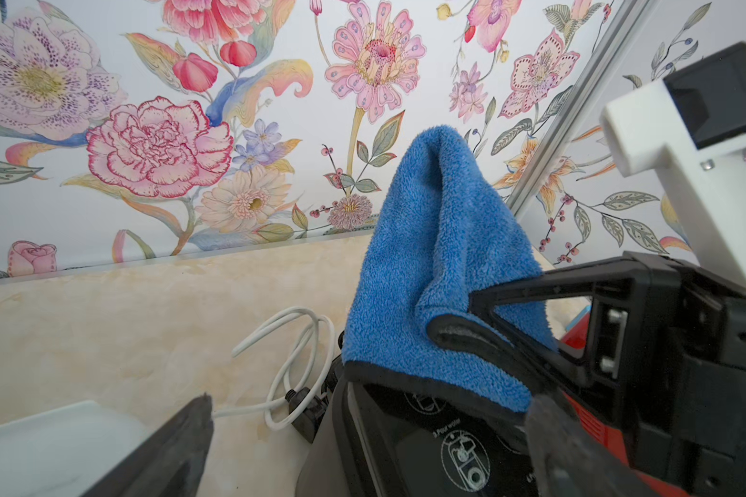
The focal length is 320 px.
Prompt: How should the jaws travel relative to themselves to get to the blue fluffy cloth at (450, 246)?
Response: 3.8 centimetres right, 1.4 centimetres up and 7.3 centimetres forward

